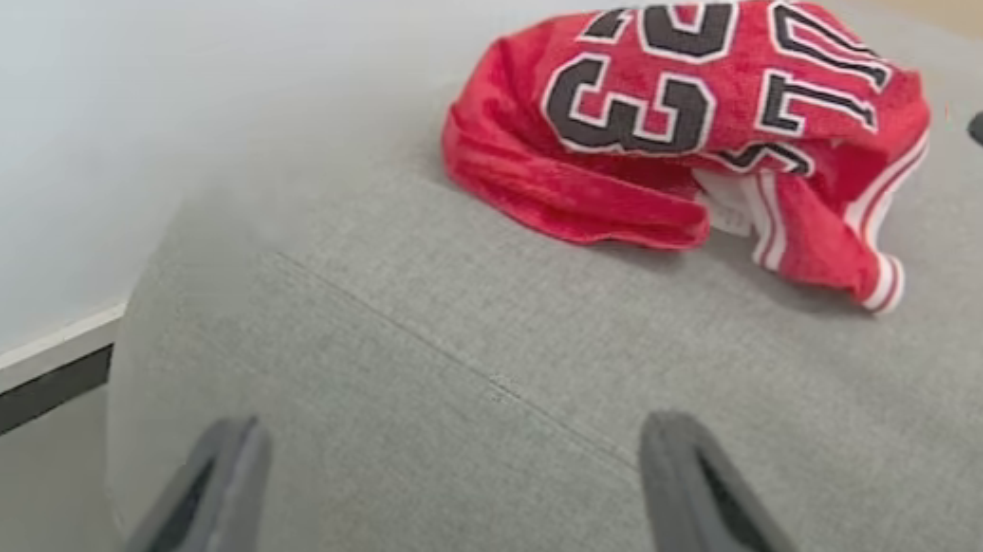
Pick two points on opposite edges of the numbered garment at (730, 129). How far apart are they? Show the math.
True size: about 21.2 cm
Opposite edges: (472, 71), (909, 170)
Apparent size = sqrt((909 - 472)^2 + (170 - 71)^2) = 448 px
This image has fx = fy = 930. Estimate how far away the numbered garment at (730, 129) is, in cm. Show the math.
Depth = focal length * true size / apparent size = 930 * 21.2 / 448 = 44.0 cm
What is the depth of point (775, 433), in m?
0.37
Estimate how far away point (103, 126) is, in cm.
67.4
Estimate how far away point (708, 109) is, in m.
0.41
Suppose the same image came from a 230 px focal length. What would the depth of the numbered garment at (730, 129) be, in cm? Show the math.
Depth = focal length * true size / apparent size = 230 * 21.2 / 448 = 10.9 cm
